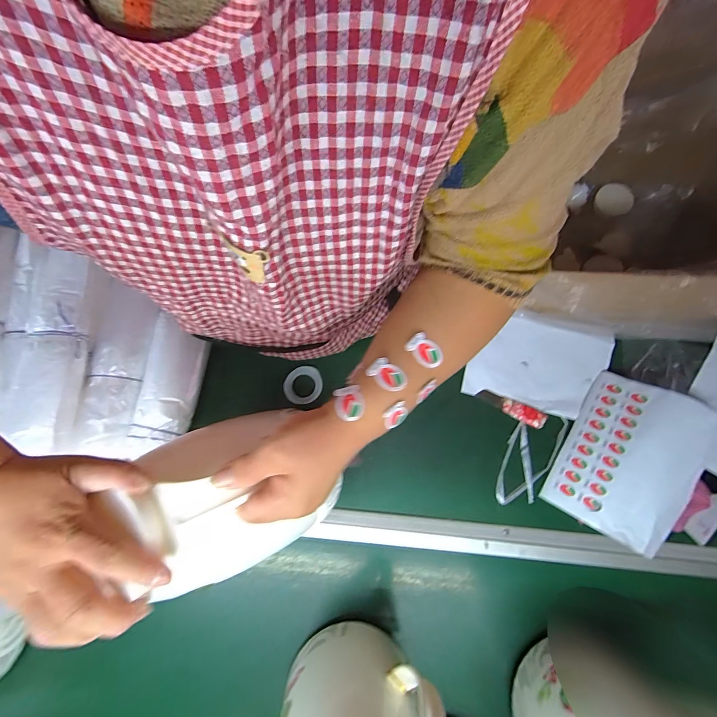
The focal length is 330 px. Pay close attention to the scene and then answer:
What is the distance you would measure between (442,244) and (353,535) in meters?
0.409

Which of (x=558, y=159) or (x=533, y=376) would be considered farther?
(x=533, y=376)

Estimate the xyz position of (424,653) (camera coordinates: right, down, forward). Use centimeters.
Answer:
(10.3, 45.9, 51.5)

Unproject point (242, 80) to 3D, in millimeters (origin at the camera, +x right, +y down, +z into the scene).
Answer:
(-44, -106, 126)

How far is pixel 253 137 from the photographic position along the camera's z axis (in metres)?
0.146

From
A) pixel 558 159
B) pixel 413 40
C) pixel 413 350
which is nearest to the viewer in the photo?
pixel 413 40

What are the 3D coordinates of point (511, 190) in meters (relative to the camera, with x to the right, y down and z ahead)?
(0.098, -0.108, 0.212)

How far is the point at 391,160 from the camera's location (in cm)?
18.9

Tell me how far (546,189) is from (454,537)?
462mm

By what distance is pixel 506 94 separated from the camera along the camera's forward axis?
0.166 metres

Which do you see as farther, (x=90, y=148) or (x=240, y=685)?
(x=240, y=685)

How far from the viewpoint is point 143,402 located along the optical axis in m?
0.469

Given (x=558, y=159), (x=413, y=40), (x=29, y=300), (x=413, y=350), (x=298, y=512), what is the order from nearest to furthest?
(x=413, y=40) → (x=558, y=159) → (x=298, y=512) → (x=413, y=350) → (x=29, y=300)

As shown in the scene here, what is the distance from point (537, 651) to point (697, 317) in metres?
0.558

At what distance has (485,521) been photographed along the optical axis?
0.488 meters

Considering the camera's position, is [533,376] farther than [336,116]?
Yes

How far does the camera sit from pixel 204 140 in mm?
140

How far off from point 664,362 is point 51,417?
3.037 feet

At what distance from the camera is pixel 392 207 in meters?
0.213

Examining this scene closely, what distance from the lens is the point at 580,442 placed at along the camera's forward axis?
0.516 m

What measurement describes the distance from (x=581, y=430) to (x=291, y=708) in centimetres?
52.3

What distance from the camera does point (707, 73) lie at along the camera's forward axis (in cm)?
60.9

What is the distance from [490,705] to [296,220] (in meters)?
0.654
